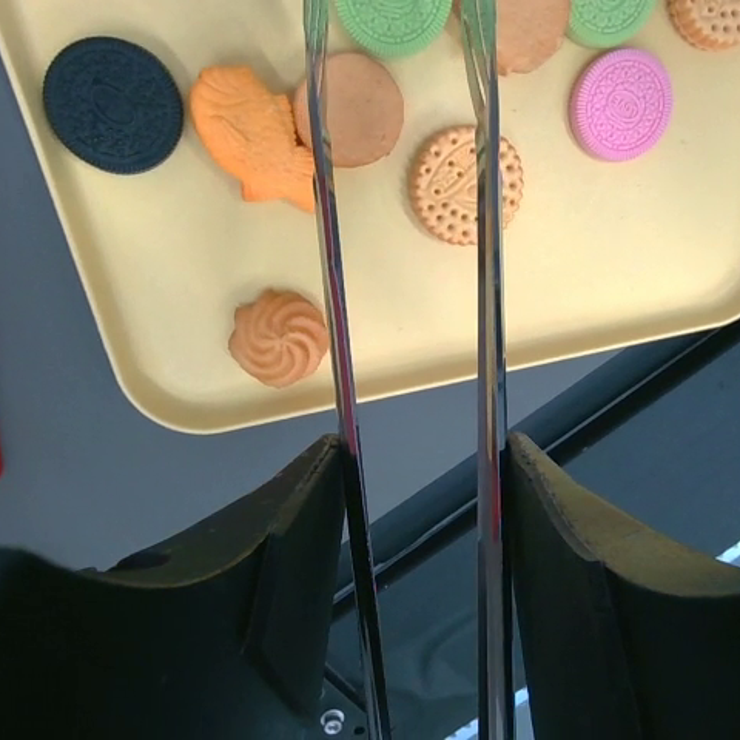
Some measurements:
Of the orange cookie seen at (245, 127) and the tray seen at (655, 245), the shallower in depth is the orange cookie.
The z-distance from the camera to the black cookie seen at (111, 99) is 8 inches.
